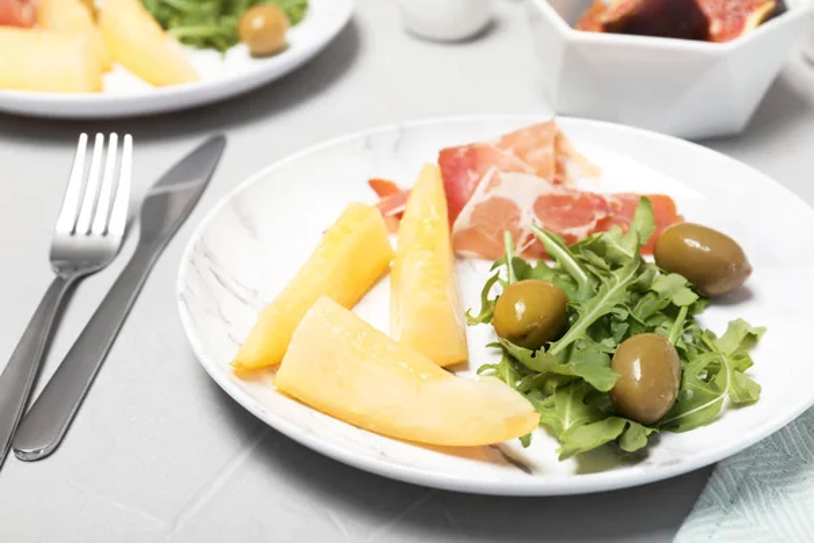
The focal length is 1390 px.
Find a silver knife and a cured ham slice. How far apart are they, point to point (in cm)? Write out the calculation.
Silver knife: pixel (115, 302), depth ≈ 52.2 cm
Cured ham slice: pixel (524, 194), depth ≈ 54.2 cm
Offset across the image ≈ 16.1 cm
Depth offset = 54.2 - 52.2 = 2.0 cm
Total distance = √(offset across the image² + depth offset²) = √(16.1² + 2.0²) = 16.2 cm
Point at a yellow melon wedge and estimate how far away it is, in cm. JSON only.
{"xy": [394, 384], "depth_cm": 43.8}
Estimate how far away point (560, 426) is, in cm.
43.9
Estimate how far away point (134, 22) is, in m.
0.678
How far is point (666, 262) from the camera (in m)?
0.508
